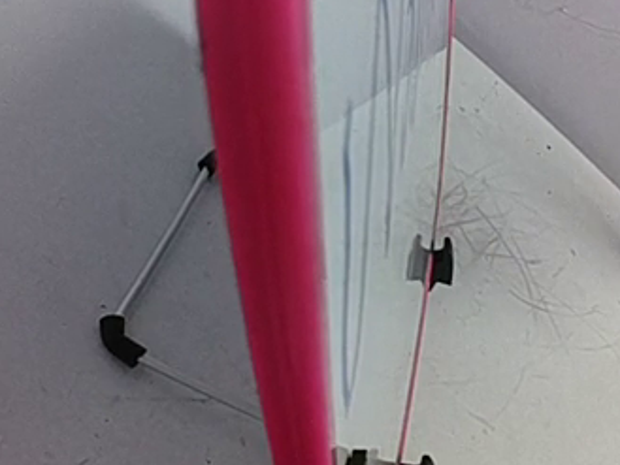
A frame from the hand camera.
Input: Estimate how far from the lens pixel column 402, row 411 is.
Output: 336 millimeters
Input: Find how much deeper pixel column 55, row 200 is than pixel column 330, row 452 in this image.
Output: 245 millimeters
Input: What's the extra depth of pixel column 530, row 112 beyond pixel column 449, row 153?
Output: 171 millimeters
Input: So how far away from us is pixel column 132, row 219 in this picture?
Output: 330 millimeters
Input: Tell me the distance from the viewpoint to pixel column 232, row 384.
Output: 299 millimeters
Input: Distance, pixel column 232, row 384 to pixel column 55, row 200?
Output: 128 millimeters
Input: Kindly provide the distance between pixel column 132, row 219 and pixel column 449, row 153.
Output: 319 millimeters
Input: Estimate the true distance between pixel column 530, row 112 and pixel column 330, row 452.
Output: 729 millimeters
